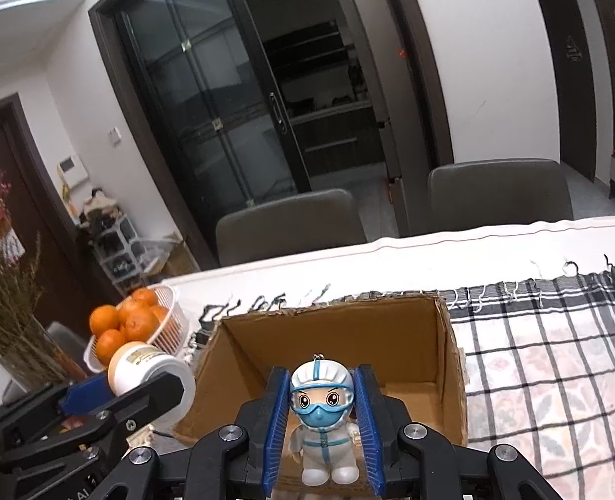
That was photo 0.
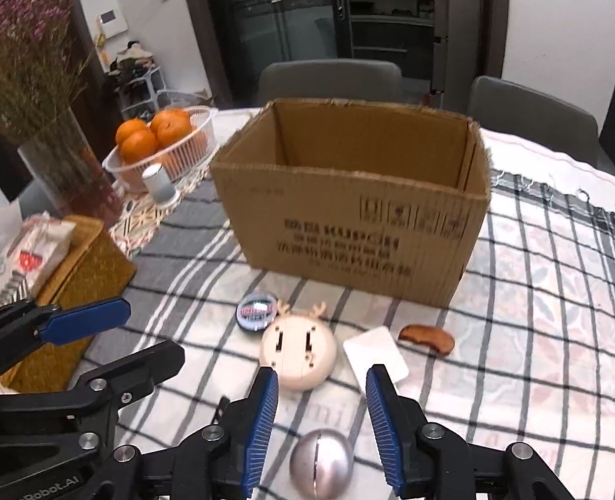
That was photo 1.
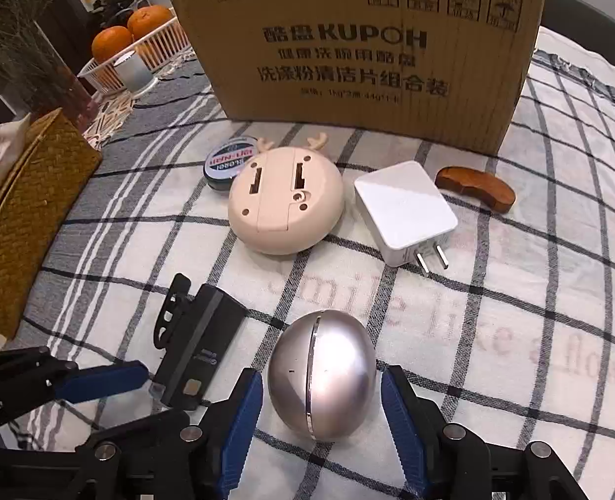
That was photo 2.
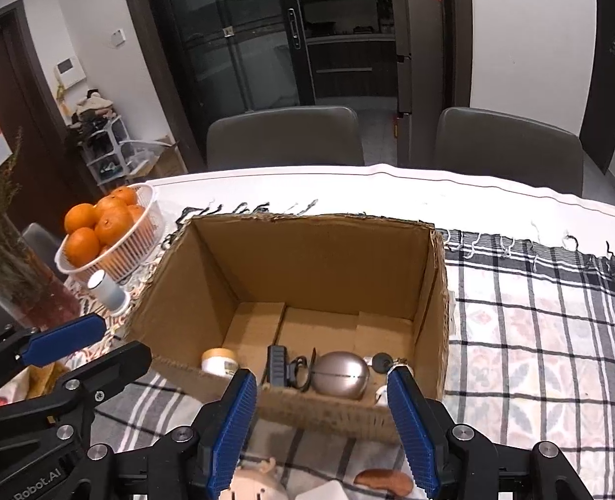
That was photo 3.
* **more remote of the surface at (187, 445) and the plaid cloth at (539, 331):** plaid cloth at (539, 331)
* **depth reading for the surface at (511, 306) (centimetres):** 32.0
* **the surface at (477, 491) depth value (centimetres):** 4.2
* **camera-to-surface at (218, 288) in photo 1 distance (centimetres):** 35.3
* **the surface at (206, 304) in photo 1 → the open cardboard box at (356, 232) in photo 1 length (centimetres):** 19.7
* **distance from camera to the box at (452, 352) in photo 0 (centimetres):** 20.3
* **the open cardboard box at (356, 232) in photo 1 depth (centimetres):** 25.0
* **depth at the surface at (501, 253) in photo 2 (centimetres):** 16.0
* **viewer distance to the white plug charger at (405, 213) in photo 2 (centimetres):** 15.9
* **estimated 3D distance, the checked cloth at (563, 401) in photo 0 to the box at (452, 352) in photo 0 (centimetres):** 21.3
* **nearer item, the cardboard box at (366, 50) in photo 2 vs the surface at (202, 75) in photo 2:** cardboard box at (366, 50) in photo 2
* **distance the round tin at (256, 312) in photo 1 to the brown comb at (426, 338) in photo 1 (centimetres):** 17.0
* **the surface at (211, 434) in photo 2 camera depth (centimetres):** 7.3
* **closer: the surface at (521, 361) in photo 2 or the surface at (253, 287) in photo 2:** surface at (521, 361) in photo 2
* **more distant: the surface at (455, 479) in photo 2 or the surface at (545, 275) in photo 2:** surface at (545, 275) in photo 2
